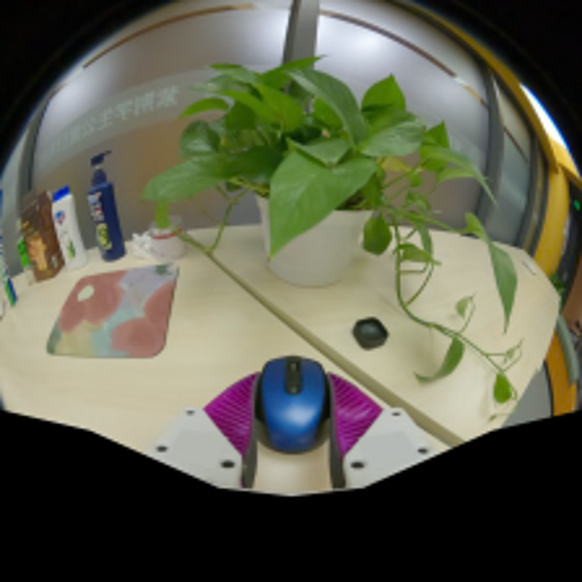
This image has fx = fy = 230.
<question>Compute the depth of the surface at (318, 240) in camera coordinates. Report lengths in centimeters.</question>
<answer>28.8 centimeters from the camera.</answer>
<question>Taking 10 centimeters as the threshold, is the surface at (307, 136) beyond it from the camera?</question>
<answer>Yes</answer>
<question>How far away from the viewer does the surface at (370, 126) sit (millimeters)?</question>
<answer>Its depth is about 200 millimeters.</answer>
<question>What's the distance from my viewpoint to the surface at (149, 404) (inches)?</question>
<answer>That's 7.0 inches.</answer>
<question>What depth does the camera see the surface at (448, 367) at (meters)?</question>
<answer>Maybe 0.211 meters.</answer>
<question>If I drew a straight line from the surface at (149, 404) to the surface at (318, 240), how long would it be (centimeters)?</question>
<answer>I'd say 27.9 centimeters.</answer>
